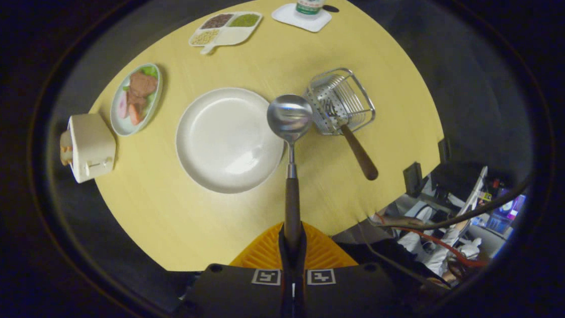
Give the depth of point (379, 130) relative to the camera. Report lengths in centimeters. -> 31.5 cm
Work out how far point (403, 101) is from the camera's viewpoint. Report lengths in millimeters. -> 312 mm
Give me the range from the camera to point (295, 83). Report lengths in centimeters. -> 29.5 cm
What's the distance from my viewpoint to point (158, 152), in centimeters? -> 29.2 cm
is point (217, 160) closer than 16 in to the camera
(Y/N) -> Y
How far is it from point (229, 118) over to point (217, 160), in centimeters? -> 9.3 cm
